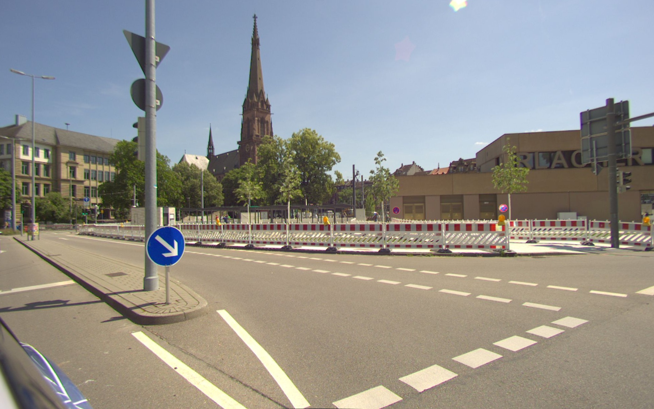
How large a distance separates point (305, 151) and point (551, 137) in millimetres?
50841

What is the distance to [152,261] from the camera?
11381 mm

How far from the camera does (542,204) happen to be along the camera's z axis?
26436 mm

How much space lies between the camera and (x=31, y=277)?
28.5 ft

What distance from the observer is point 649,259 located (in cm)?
1025

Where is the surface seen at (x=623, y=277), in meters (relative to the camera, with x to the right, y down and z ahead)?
(6.58, 1.57, 7.42)

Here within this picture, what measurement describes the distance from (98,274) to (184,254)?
588 cm

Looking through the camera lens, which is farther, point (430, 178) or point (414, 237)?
point (430, 178)

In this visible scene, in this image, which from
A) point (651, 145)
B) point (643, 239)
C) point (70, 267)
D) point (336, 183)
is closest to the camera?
point (70, 267)

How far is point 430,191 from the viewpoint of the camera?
91.9 feet

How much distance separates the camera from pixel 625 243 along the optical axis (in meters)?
14.2

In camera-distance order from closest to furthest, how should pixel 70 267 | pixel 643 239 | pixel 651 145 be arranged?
pixel 70 267, pixel 643 239, pixel 651 145

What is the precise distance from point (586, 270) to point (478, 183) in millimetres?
20281

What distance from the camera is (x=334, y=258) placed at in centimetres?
1150

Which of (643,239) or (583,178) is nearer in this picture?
(643,239)

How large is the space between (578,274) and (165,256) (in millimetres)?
12724

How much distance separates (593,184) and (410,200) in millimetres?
13594

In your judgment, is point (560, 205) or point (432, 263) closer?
point (432, 263)

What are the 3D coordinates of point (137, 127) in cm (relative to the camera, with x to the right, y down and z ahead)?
(-343, -137, 631)

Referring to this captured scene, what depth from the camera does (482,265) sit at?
9.48m

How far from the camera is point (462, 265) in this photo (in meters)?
9.52

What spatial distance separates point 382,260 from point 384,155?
491 inches

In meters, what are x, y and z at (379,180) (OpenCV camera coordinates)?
(3.78, -1.48, 22.23)
